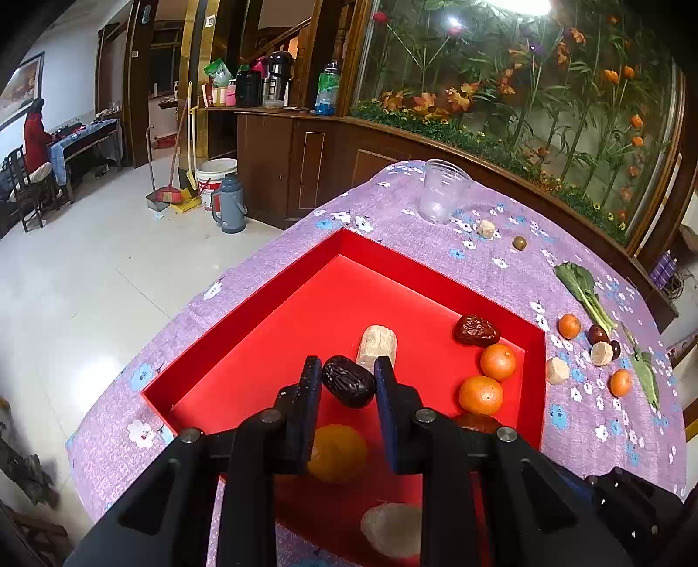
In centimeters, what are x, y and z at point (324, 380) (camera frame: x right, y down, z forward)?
(-1.1, 3.9, 11.6)

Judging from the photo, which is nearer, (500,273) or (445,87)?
(500,273)

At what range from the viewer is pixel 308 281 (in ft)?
0.82

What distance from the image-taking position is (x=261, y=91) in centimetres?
121.0

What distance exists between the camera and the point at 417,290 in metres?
0.26

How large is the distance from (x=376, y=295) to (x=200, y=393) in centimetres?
17.5

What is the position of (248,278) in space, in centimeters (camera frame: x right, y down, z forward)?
(-9.4, -1.5, 23.9)

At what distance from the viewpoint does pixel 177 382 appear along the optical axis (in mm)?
139

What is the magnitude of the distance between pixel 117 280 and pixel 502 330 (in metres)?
1.73

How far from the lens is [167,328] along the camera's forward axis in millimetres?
183

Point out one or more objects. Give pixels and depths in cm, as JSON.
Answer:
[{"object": "red tray", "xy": [244, 323], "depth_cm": 18.8}, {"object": "dark wrinkled date", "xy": [349, 380], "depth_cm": 11.1}]

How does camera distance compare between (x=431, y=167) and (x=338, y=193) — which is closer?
(x=431, y=167)

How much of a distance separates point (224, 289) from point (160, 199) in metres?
2.12

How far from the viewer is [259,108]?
1.18 meters

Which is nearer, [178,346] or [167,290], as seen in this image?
[178,346]

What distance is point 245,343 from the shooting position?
191 millimetres

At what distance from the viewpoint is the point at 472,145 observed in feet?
3.54

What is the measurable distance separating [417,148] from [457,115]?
280mm
